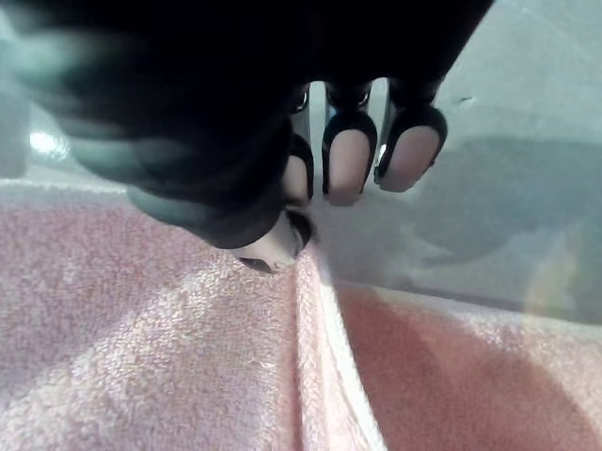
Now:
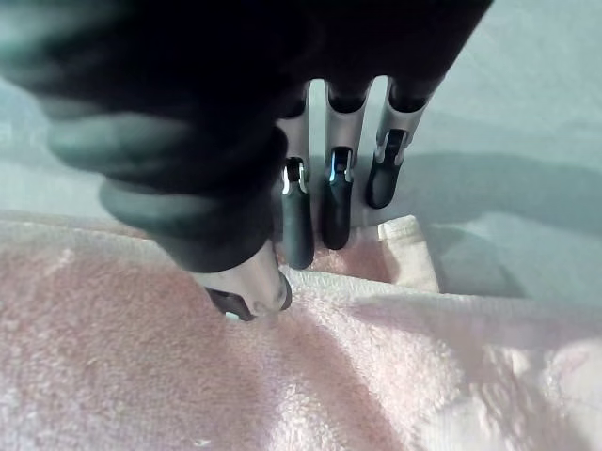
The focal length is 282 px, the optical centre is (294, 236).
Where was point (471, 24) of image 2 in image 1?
on the gripper
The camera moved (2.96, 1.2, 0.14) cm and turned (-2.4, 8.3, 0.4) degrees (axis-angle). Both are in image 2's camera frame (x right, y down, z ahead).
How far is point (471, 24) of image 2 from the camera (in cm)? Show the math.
In image 1: it moves with the camera, so can't triangulate
Estimated depth ~ 6.2 cm
